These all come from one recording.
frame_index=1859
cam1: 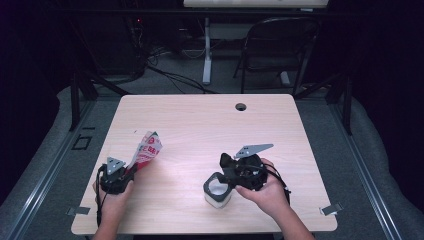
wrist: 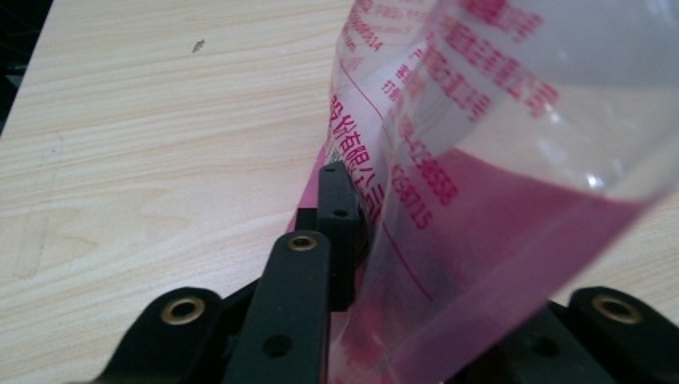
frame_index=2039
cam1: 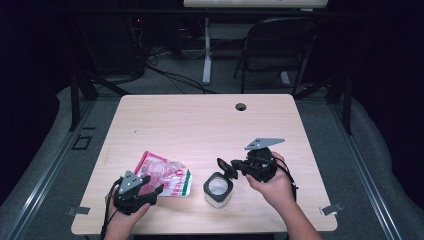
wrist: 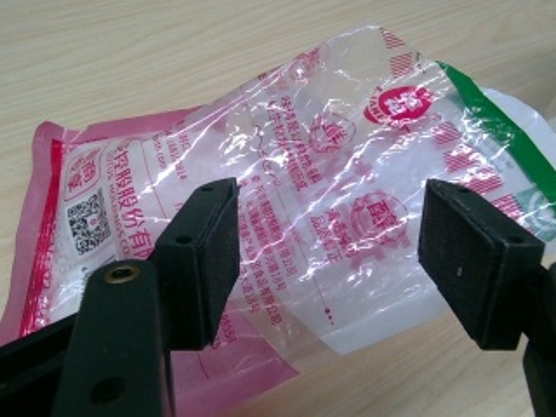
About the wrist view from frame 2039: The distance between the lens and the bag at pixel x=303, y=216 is 0.133 meters.
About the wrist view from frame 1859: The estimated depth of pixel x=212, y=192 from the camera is 0.166 meters.
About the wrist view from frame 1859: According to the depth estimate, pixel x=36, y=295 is 0.138 meters from the camera.
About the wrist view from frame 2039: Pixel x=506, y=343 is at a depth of 0.075 meters.
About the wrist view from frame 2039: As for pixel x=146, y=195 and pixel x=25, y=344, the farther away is pixel x=146, y=195.
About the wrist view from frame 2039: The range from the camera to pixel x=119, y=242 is 0.144 meters.
